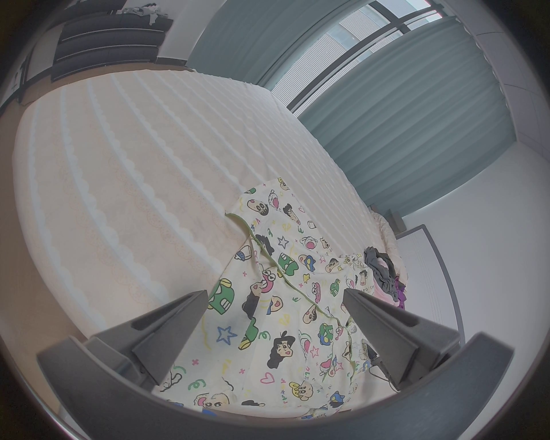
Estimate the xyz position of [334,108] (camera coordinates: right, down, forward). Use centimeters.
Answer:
(57.1, -106.2, 114.6)

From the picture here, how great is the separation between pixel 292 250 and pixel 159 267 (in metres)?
0.239

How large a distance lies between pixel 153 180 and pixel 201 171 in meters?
0.090

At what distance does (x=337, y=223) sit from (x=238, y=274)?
1.575 feet

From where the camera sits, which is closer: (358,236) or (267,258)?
(267,258)

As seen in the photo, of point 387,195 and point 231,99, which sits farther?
point 387,195

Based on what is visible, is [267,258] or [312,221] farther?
[312,221]

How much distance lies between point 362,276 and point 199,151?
63.5cm

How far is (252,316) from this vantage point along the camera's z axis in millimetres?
176

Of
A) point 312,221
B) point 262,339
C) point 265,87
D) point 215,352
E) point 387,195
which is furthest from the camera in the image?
point 387,195

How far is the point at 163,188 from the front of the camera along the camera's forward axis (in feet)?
0.619

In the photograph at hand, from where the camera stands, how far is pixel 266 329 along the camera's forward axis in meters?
0.190

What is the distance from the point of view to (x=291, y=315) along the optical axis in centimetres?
23.1

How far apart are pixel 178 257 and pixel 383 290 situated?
71.9cm

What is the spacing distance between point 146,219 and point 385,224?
1597 mm

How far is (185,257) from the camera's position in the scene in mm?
174

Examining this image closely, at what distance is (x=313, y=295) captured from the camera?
28.5 cm

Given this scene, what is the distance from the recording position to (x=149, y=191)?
0.566 feet

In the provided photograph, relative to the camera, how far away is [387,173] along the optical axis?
51.30 inches

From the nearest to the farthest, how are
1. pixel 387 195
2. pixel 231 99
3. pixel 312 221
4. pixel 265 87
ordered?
pixel 312 221, pixel 231 99, pixel 265 87, pixel 387 195

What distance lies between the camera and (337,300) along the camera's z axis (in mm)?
331

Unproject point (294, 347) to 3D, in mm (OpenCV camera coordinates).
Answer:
(34, 215, 202)

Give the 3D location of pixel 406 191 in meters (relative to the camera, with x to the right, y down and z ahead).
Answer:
(1.527, -0.328, 1.349)
